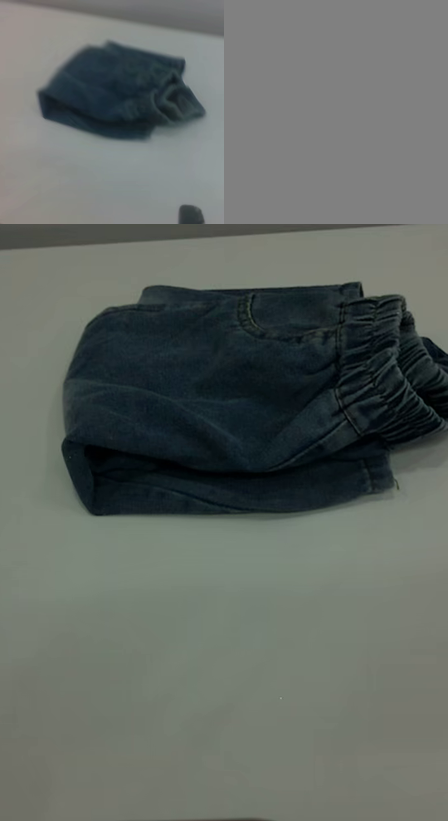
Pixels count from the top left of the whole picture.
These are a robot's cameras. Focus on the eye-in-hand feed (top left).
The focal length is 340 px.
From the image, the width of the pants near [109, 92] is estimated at thirty-one centimetres.
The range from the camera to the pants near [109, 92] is sixty-four centimetres.
